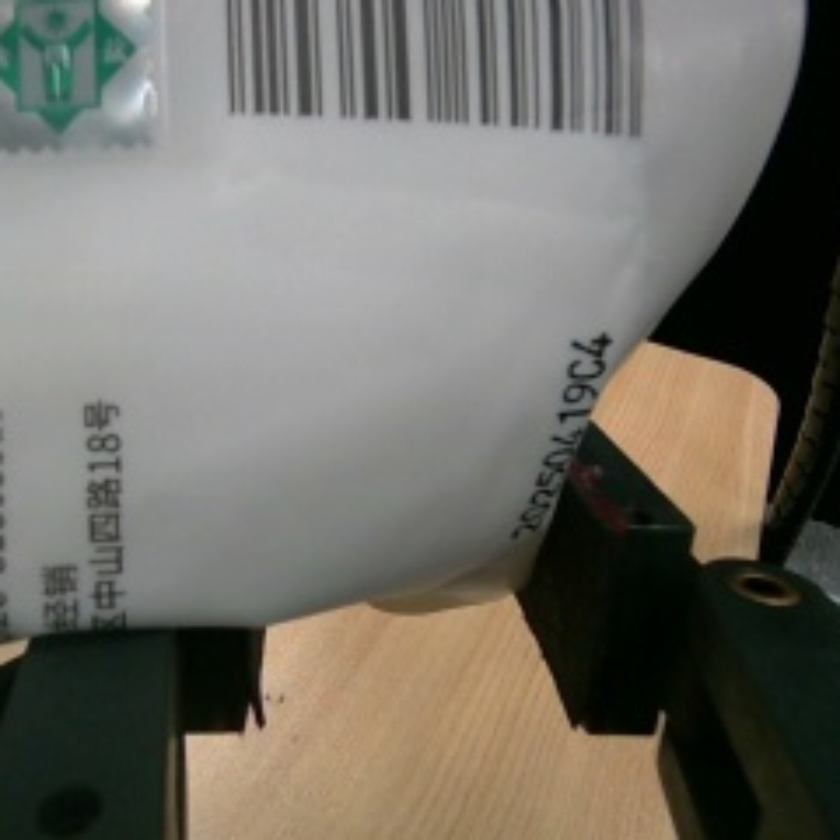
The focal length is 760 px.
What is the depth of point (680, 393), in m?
0.335
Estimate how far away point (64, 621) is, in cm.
6.3
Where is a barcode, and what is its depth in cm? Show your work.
Position in the image: (470, 61)
Endpoints: (229, 68), (642, 68)
Size in the image = 642 - 229 = 413 px
True size ≈ 3.3 cm
Depth = focal length · true size / size in the image = 760 · 3.3 / 413 = 6.1 cm
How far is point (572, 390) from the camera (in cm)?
6.7
